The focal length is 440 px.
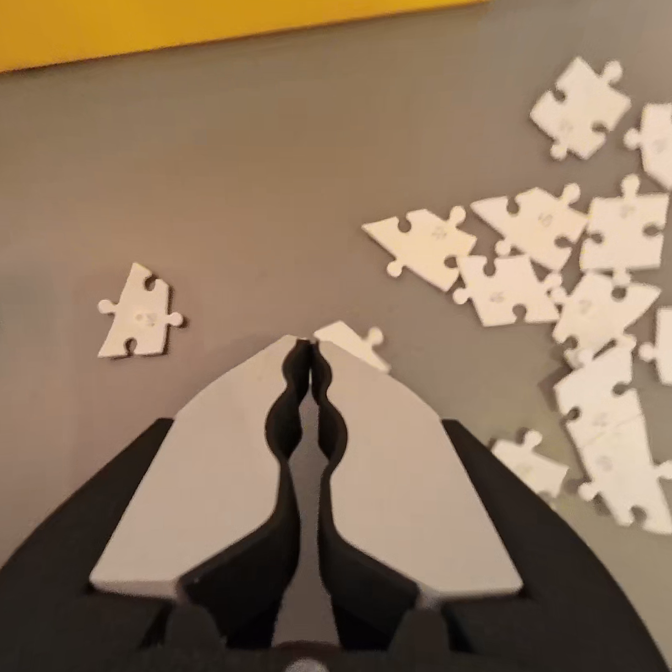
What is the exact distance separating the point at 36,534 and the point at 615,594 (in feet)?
0.285

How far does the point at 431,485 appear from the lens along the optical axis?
0.256 feet

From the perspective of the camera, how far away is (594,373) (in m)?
0.166

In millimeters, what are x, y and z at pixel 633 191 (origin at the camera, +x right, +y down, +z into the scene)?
(110, -52, 178)

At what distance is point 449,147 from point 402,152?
1.8 cm

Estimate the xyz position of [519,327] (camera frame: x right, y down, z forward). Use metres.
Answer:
(0.069, -0.002, 0.174)

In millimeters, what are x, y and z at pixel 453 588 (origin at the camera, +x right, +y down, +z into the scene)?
(17, 36, 61)

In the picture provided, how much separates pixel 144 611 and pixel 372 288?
0.141m

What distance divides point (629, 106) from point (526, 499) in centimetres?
17.6

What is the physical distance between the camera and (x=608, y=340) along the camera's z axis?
17.1 cm

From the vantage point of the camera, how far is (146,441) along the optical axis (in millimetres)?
84

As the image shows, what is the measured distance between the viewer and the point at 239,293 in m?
0.179

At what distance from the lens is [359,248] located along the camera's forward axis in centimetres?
18.1

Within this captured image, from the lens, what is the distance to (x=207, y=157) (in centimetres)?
18.7

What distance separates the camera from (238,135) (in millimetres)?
188

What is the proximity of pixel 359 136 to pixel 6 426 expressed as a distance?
186 mm

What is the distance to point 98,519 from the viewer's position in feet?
0.220
